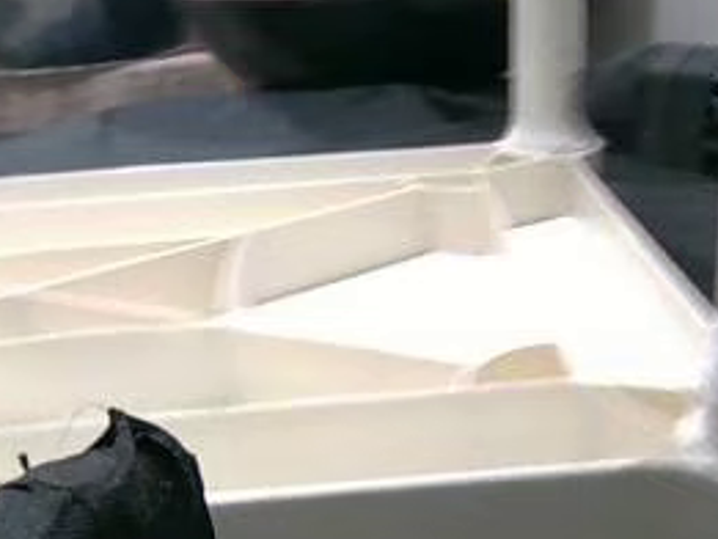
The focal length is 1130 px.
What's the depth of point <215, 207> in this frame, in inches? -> 19.5 in.
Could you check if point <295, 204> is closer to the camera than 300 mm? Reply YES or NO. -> NO.
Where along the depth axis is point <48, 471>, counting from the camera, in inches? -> 3.5 in.
